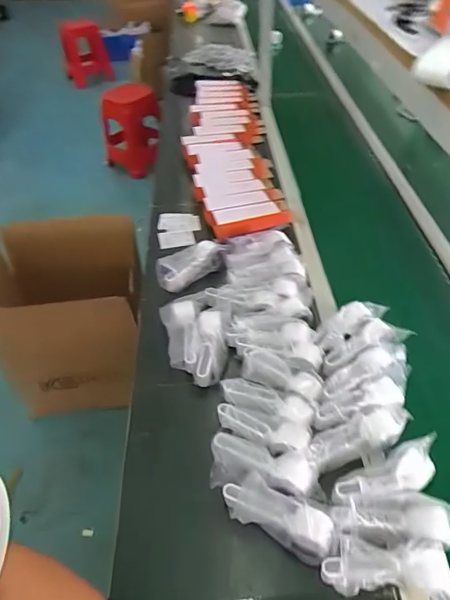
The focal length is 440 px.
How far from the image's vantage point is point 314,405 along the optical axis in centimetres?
75.4

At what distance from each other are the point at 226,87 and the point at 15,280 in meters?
1.177

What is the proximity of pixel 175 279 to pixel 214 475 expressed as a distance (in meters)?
0.470

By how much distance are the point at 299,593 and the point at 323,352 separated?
0.400m

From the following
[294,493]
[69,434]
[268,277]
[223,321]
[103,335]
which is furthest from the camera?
[69,434]

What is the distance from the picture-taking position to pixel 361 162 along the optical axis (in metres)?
1.561

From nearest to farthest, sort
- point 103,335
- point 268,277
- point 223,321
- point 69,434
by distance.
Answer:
1. point 223,321
2. point 268,277
3. point 103,335
4. point 69,434

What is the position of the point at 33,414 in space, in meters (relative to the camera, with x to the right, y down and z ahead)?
(-0.685, 0.411, 1.568)

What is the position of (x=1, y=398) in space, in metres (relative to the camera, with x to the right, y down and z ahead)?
(-0.760, 0.333, 1.488)

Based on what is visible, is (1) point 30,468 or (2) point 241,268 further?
(1) point 30,468

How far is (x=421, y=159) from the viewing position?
5.232 feet

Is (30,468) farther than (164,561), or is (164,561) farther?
(30,468)

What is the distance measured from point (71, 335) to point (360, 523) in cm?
102.6

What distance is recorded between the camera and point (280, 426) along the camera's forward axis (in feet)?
2.457

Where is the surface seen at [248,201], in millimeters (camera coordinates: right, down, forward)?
(66, -276, 1224)

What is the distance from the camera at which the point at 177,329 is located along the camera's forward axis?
0.964m

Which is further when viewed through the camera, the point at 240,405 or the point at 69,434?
the point at 69,434

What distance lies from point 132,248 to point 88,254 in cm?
18.1

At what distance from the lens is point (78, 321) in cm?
132.9

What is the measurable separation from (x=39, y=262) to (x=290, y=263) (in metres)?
1.136

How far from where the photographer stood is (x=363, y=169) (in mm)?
1561

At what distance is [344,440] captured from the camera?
2.365ft

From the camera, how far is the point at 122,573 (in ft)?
2.155
